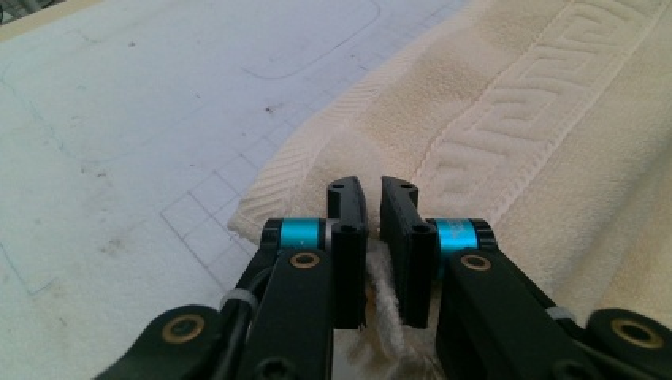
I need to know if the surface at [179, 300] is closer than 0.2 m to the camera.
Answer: yep
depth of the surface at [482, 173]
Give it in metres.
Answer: about 0.145 m
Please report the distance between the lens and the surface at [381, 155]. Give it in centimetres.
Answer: about 15.6 cm
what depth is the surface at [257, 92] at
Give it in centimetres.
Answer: about 25.4 cm
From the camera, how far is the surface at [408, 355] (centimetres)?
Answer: about 8.6 cm
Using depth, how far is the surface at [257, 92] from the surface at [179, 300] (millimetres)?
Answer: about 154 mm
